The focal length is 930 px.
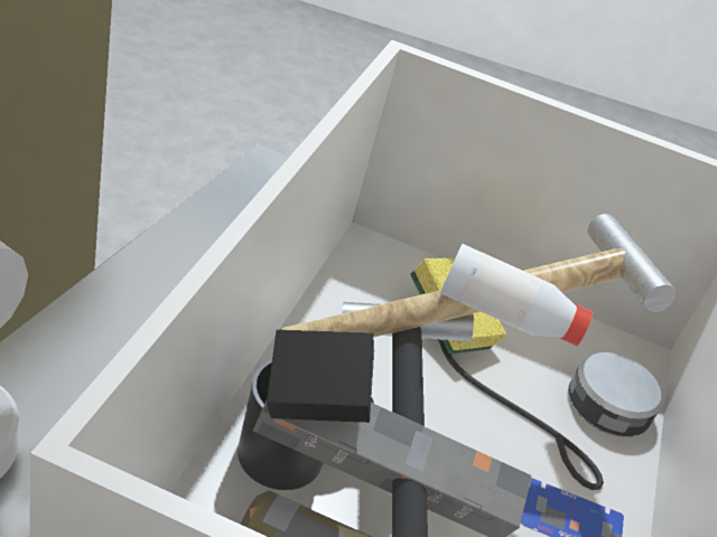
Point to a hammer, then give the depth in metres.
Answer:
(560, 275), 0.762 metres

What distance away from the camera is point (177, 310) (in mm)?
559

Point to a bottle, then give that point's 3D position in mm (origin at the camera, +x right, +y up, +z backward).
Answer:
(514, 297), at (120, -22, -714)

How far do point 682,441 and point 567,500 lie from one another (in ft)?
0.38

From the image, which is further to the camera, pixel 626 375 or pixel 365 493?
pixel 626 375

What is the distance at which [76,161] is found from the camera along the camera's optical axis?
1.23m

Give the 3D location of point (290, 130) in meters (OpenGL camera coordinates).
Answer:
(-0.214, 0.436, -2.916)

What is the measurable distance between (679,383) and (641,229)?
15.6cm

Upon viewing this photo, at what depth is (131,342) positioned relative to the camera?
0.53 meters

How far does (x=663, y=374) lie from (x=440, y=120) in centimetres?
35.1

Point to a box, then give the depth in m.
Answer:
[417, 459], 0.663 m

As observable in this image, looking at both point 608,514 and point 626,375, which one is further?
point 626,375

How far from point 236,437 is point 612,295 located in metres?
0.44

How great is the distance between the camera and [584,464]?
33.04 inches

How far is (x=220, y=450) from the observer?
75.8 centimetres

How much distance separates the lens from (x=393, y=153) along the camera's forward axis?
0.98 metres

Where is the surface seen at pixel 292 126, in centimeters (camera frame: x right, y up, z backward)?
(-20.8, 45.0, -293.4)

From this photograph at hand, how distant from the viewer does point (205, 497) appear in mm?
720

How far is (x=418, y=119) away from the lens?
949mm
